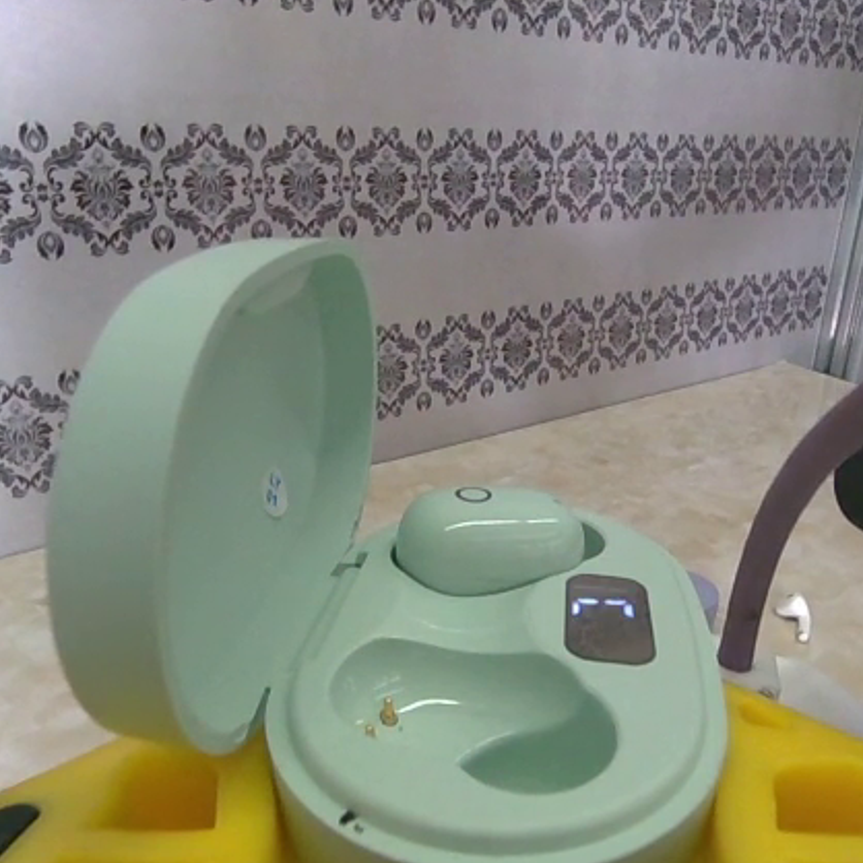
| the earbud at 469,541 maximum length | 0.022 m |
| the pale green charging case at 484,758–the earbud at 469,541 distance | 0.026 m |
| distance from camera to the earbud at 469,541 | 0.092 m |
| the pale green charging case camera distance | 0.073 m |
